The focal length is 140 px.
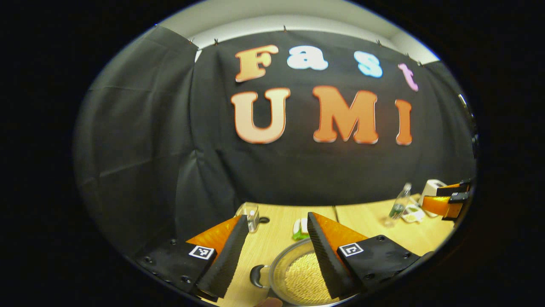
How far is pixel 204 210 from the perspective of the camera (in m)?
0.636

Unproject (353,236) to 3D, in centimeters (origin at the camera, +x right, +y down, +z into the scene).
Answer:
(6.0, 7.0, 6.8)

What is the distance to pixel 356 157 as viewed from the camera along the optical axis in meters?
0.500

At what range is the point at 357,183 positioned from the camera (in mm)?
523

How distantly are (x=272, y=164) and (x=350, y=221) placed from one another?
16.64 inches

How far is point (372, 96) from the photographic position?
1.288ft

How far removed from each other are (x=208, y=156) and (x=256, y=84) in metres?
0.454

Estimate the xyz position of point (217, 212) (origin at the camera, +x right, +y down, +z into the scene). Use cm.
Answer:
(-32.1, 38.5, 68.0)

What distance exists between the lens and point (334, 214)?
0.459 m

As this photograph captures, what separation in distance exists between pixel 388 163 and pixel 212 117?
893 mm

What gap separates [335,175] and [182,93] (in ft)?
3.033

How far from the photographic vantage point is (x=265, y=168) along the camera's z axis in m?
0.578

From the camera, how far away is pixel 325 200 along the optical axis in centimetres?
56.7

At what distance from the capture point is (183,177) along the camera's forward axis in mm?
593

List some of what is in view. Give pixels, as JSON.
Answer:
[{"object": "pot", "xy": [277, 267]}]
